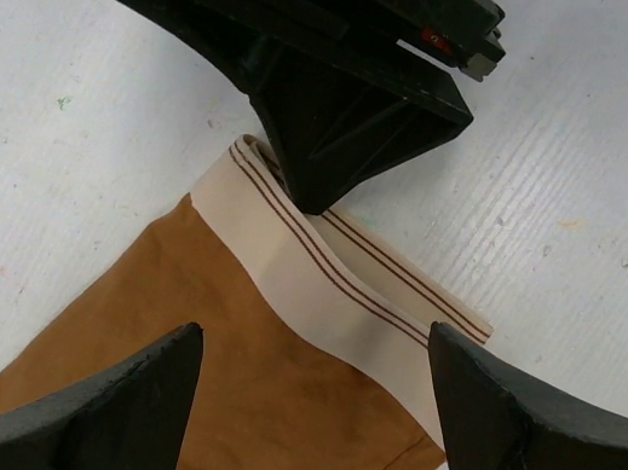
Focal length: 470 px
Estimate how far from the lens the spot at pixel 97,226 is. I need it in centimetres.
About 22.6 centimetres.
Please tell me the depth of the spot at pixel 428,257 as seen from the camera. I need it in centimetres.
About 21.2 centimetres.
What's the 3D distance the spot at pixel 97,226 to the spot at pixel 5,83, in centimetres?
About 7.8 centimetres.
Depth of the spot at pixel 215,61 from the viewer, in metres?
About 0.114 metres.
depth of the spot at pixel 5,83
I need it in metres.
About 0.227 metres.
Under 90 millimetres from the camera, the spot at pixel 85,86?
No.
